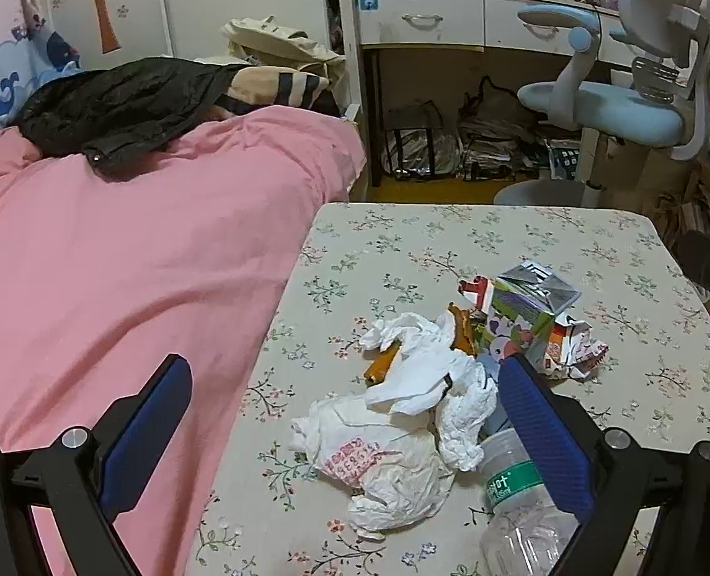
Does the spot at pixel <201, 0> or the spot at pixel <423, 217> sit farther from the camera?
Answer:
In terms of distance to the camera, between the spot at pixel <201, 0> and the spot at pixel <423, 217> the larger belongs to the spot at pixel <201, 0>.
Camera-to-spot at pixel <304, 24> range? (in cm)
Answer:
From the viewpoint of this photo, the spot at pixel <304, 24> is 99.9 cm away.
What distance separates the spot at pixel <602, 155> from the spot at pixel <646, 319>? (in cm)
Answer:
The distance from the spot at pixel <602, 155> to the spot at pixel <646, 319> is 67.3 cm.
